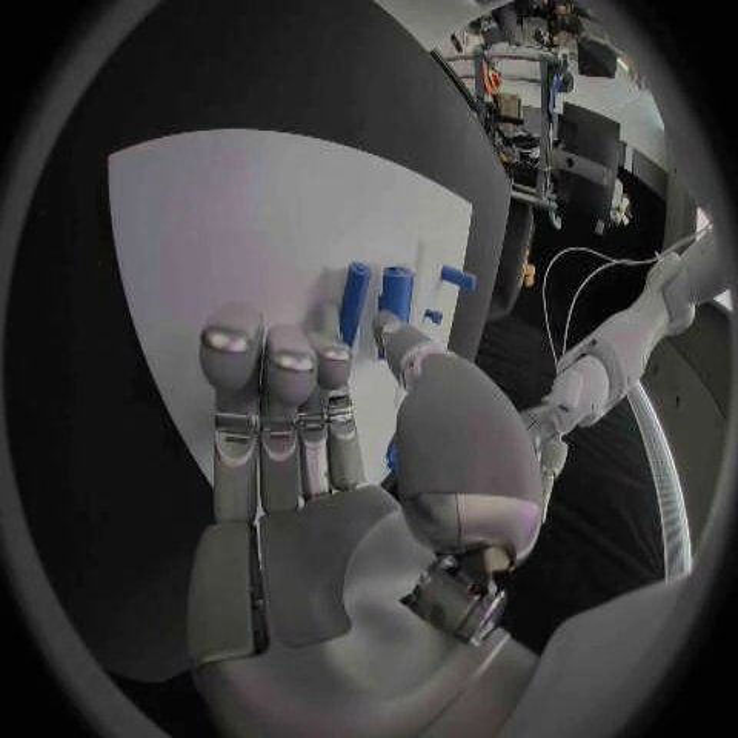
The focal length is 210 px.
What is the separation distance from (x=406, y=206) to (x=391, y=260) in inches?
1.70

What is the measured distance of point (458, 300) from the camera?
0.351 m

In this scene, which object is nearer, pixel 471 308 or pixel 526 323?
pixel 471 308

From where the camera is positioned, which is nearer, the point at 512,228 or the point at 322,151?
the point at 322,151

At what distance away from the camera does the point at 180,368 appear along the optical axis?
82 millimetres

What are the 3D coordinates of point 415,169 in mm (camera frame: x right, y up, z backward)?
(50, 149, -156)

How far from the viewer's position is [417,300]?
221 mm

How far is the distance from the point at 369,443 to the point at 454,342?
27.4 centimetres

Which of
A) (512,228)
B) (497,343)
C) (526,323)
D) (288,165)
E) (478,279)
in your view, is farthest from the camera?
(526,323)

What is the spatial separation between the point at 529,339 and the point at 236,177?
114.77 inches

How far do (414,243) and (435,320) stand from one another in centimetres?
7.9

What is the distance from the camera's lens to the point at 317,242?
0.117m

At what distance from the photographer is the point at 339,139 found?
0.324 ft

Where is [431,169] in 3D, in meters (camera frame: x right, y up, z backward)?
(0.072, 0.166, -0.171)

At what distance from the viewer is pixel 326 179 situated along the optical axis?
0.104 metres

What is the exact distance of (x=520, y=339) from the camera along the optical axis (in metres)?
2.044

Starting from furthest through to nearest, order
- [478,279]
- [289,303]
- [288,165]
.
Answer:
[478,279] > [289,303] > [288,165]

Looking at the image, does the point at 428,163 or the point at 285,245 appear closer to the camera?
the point at 285,245

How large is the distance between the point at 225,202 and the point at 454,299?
0.333 m

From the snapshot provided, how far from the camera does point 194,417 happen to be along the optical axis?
9.5cm

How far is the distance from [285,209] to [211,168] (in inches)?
1.71

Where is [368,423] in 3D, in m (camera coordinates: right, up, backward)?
(0.007, -0.053, -0.241)

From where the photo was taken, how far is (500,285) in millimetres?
1145
